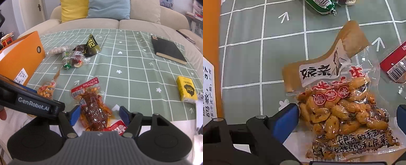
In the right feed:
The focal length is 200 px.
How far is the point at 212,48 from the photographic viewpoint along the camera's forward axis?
0.643 feet

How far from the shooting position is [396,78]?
0.167 metres

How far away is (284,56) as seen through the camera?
196mm

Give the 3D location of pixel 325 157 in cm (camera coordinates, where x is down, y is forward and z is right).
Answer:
(5.6, 13.7, 1.3)

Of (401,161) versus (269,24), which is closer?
(401,161)

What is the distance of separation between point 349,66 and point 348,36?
25 millimetres

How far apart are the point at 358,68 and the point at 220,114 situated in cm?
13.7

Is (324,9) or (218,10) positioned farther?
(218,10)

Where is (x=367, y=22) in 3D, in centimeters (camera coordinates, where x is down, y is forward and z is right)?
(-6.3, 19.2, 6.5)

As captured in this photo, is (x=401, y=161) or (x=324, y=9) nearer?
(x=401, y=161)

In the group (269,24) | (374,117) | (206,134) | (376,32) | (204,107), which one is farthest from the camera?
(269,24)

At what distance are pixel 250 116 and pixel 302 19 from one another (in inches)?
4.49

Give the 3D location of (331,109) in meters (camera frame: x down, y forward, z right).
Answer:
(0.020, 0.141, 0.019)

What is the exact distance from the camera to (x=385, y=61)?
173mm

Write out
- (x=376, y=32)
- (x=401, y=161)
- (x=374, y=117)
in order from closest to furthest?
(x=401, y=161) → (x=374, y=117) → (x=376, y=32)

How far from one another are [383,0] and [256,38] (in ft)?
0.494

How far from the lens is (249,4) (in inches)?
9.03

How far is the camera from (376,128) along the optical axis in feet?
0.419

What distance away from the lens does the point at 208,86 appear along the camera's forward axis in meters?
0.172

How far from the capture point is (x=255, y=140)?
8.5 cm

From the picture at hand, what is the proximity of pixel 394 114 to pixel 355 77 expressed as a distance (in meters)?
0.055

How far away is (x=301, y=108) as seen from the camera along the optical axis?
155 millimetres

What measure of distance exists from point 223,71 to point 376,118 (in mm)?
162
